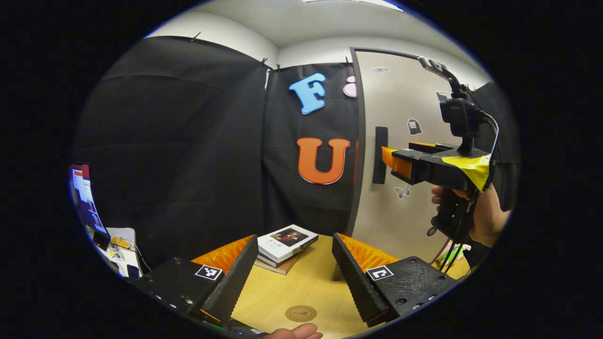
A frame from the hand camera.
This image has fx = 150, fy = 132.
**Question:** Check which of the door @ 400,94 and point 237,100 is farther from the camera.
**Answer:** point 237,100

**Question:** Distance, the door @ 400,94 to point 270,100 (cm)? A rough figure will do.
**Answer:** 86 cm

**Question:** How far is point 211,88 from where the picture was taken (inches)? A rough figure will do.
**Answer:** 23 in

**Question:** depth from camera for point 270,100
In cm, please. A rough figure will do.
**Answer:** 92 cm

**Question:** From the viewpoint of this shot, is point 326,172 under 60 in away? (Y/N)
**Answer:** Y

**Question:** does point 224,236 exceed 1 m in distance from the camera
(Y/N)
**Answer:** N

